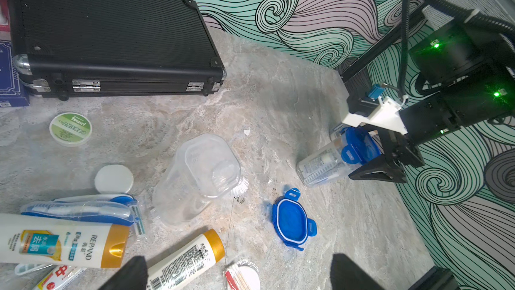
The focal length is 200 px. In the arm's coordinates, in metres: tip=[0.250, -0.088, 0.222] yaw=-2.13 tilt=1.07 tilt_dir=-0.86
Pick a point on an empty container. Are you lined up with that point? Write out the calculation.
Empty container: pixel (197, 176)
Where the gripper would land if lowered vertically: (164, 268)
Offset right in the image ≈ -0.001 m
Offset up in the image ≈ 0.073 m
Image right, in the arm's axes = (cos(yaw), sin(yaw)) = (cos(-2.13), sin(-2.13)) = (-0.531, -0.848)
Image up, in the arm's axes = (-sin(yaw), cos(yaw)) = (0.848, -0.531)
Move = offset right × image right + offset up × image up = -0.001 × (-0.531, -0.848) + 0.073 × (0.848, -0.531) = (0.062, -0.038) m
Target = tip + move = (0.250, -0.088) + (0.062, -0.038) = (0.312, -0.126) m
Length of the move = √(0.062² + (-0.038)²) = 0.073 m
Lined up (within 0.02 m)? 0.073 ≥ 0.02, so no
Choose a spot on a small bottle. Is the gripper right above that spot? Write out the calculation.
Small bottle: pixel (182, 262)
Where the gripper would land if lowered vertically: (164, 268)
Offset right in the image ≈ 0.023 m
Offset up in the image ≈ 0.006 m
Image right, in the arm's axes = (cos(yaw), sin(yaw)) = (cos(-2.13), sin(-2.13)) = (-0.531, -0.848)
Image up, in the arm's axes = (-sin(yaw), cos(yaw)) = (0.848, -0.531)
Move = offset right × image right + offset up × image up = 0.023 × (-0.531, -0.848) + 0.006 × (0.848, -0.531) = (-0.007, -0.023) m
Target = tip + move = (0.250, -0.088) + (-0.007, -0.023) = (0.243, -0.111) m
Length of the move = √((-0.007)² + (-0.023)²) = 0.024 m
Lined up (within 0.02 m)? 0.024 ≥ 0.02, so no
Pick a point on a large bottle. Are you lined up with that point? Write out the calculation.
Large bottle: pixel (52, 243)
Where the gripper would land if lowered vertically: (164, 268)
Offset right in the image ≈ -0.115 m
Offset up in the image ≈ 0.020 m
Image right, in the arm's axes = (cos(yaw), sin(yaw)) = (cos(-2.13), sin(-2.13)) = (-0.531, -0.848)
Image up, in the arm's axes = (-sin(yaw), cos(yaw)) = (0.848, -0.531)
Move = offset right × image right + offset up × image up = -0.115 × (-0.531, -0.848) + 0.020 × (0.848, -0.531) = (0.078, 0.087) m
Target = tip + move = (0.250, -0.088) + (0.078, 0.087) = (0.328, -0.001) m
Length of the move = √(0.078² + 0.087²) = 0.117 m
Lined up (within 0.02 m)? 0.117 ≥ 0.02, so no
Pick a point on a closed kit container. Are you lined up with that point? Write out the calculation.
Closed kit container: pixel (322, 163)
Where the gripper would land if lowered vertically: (164, 268)
Offset right in the image ≈ 0.274 m
Offset up in the image ≈ 0.175 m
Image right, in the arm's axes = (cos(yaw), sin(yaw)) = (cos(-2.13), sin(-2.13)) = (-0.531, -0.848)
Image up, in the arm's axes = (-sin(yaw), cos(yaw)) = (0.848, -0.531)
Move = offset right × image right + offset up × image up = 0.274 × (-0.531, -0.848) + 0.175 × (0.848, -0.531) = (0.003, -0.325) m
Target = tip + move = (0.250, -0.088) + (0.003, -0.325) = (0.253, -0.413) m
Length of the move = √(0.003² + (-0.325)²) = 0.325 m
Lined up (within 0.02 m)? 0.325 ≥ 0.02, so no
